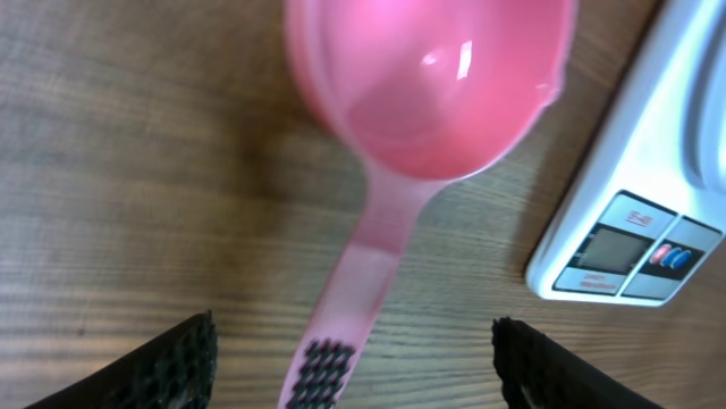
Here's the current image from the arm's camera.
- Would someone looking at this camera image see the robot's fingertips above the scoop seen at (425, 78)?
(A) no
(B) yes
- (A) no
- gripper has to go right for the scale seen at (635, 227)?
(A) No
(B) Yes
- (B) Yes
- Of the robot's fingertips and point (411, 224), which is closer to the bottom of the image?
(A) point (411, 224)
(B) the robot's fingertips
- (B) the robot's fingertips
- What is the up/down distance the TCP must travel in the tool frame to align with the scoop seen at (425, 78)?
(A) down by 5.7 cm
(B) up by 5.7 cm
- (B) up by 5.7 cm
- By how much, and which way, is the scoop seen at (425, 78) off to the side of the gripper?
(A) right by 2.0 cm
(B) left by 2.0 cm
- (A) right by 2.0 cm
